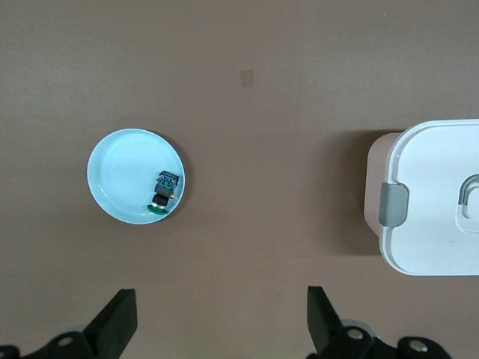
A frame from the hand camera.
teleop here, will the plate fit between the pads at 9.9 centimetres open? No
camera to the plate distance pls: 55.8 centimetres
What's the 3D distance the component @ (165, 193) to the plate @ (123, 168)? 9.8 centimetres
